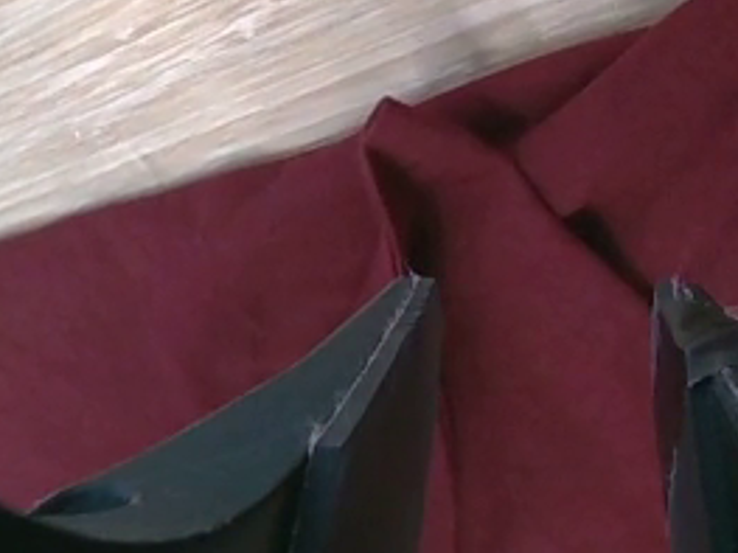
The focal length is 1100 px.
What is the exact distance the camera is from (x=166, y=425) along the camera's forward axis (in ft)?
1.12

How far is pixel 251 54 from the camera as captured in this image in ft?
0.90

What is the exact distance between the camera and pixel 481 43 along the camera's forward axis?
24.1 cm

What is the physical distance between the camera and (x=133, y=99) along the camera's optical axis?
0.30m

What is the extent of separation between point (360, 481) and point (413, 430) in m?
0.03

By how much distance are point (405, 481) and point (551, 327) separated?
0.13 metres

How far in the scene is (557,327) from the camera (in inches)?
9.72

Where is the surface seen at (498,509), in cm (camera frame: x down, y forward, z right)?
(5.7, 27.7, 3.3)

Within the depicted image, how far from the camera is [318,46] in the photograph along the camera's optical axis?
264 millimetres

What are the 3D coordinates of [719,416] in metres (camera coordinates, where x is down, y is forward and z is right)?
(0.013, 0.097, 0.032)

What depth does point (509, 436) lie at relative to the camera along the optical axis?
0.875 feet

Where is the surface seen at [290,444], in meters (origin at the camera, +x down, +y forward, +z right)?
(0.013, 0.091, -0.006)

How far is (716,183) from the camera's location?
207 mm

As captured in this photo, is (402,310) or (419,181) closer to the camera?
(402,310)

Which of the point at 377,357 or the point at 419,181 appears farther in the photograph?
the point at 419,181

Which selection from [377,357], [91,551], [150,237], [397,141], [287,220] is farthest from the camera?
[150,237]

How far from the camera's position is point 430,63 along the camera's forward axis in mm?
250

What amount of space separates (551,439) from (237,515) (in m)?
0.20

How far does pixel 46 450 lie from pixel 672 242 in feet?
0.77

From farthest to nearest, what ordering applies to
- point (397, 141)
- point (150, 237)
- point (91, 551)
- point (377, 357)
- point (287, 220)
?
1. point (150, 237)
2. point (287, 220)
3. point (397, 141)
4. point (377, 357)
5. point (91, 551)

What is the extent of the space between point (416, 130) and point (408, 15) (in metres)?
0.04

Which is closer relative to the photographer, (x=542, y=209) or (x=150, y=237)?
(x=542, y=209)

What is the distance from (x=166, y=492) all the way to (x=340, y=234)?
0.20 meters
